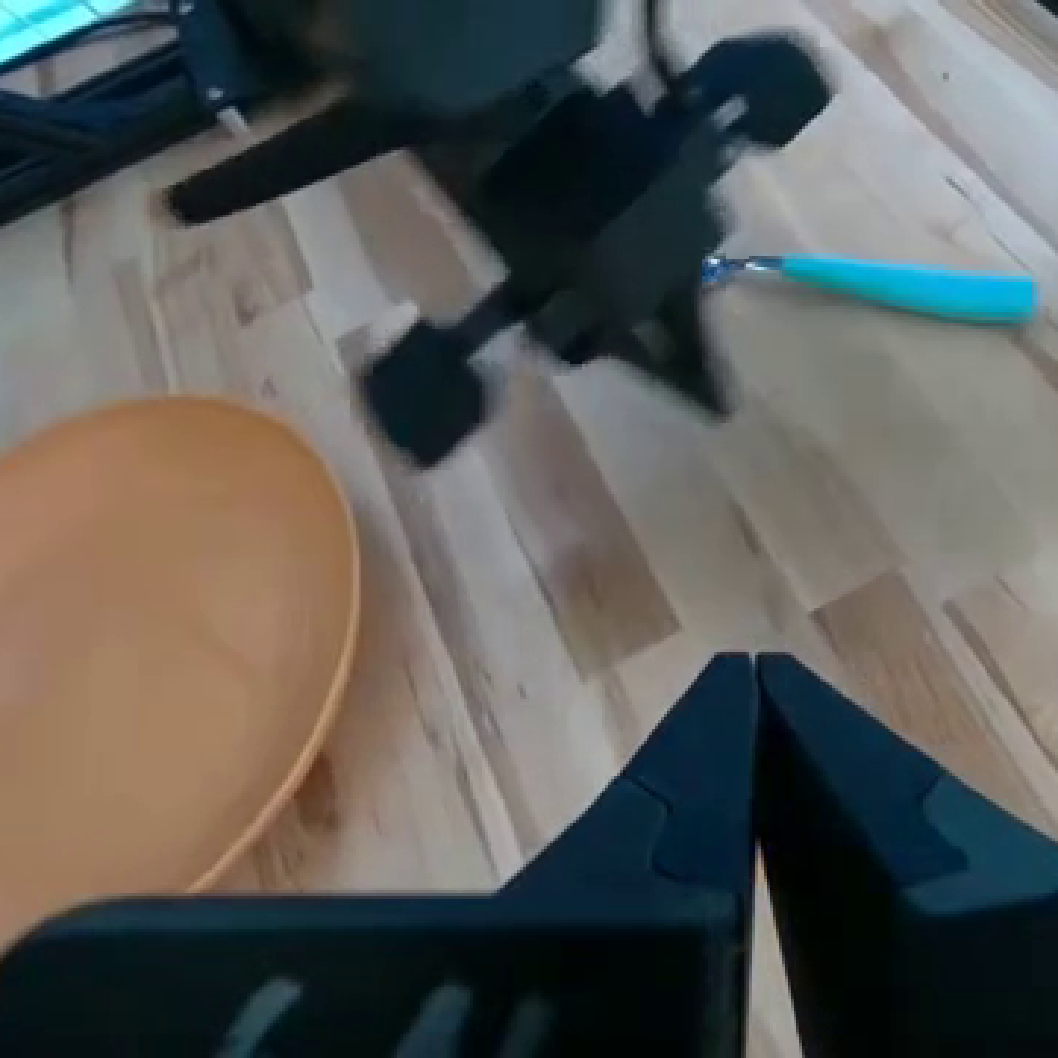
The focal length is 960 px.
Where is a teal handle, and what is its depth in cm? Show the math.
Position in the image: (953, 295)
Edge pixels: (787, 277), (1035, 304)
Size in pixels = √((1035 - 787)² + (304 - 277)²) = 249 px
Actual size ≈ 11.0 cm
Depth = focal length × actual size / size in pixels = 960 × 11.0 / 249 = 42.4 cm
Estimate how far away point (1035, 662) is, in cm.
34.1
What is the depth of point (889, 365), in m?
0.414
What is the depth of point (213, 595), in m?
0.423
